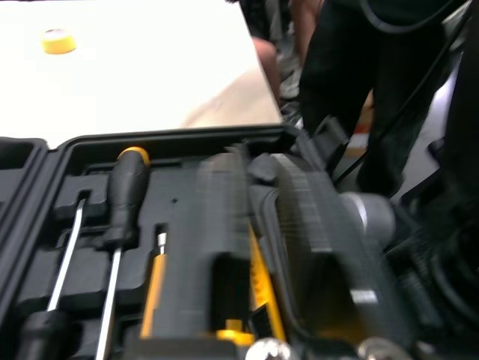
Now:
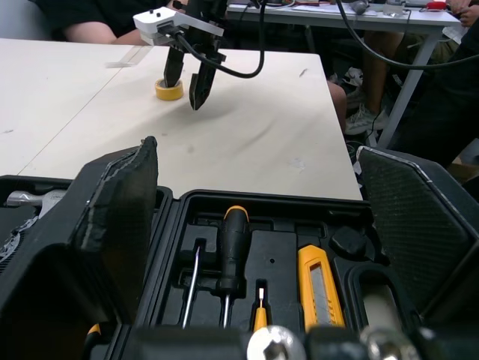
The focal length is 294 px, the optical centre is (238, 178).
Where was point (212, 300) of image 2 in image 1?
[97, 257]
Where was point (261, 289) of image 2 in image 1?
[162, 234]
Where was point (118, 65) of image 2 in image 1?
out of view
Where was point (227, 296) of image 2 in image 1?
[118, 250]
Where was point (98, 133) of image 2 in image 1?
out of view
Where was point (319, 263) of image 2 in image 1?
hidden
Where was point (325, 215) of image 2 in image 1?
[238, 146]
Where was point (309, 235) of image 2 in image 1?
hidden
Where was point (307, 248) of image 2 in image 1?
hidden
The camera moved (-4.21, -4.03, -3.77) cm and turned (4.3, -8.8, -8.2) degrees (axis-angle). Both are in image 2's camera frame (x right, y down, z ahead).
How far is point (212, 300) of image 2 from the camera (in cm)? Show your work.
Match in image 1: (97, 257)
Lens distortion: small
With the camera's turn undone = (97, 257) rotated by (-4.3, 8.8, 8.2) degrees = (136, 258)
Disparity in x = 136 - 212 = -76 px
Pixels from centre = 136 - 238 = -102 px
Depth = (focal length * move right - pixels from centre * move ahead) / disparity = (294 * (-4.21) - (-102) * (-3.77)) / (-76) = (-1237.74 - 384.54) / (-76) = -1622.28 / (-76) = 21.3 cm
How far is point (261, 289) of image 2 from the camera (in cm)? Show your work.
Match in image 1: (162, 234)
Lens distortion: small
With the camera's turn undone = (162, 234) rotated by (-4.3, 8.8, 8.2) degrees = (199, 247)
Disparity in x = 199 - 261 = -62 px
Pixels from centre = 199 - 238 = -39 px
Depth = (focal length * move right - pixels from centre * move ahead) / disparity = (294 * (-4.21) - (-39) * (-3.77)) / (-62) = (-1237.74 - 147.03) / (-62) = -1384.77 / (-62) = 22.3 cm
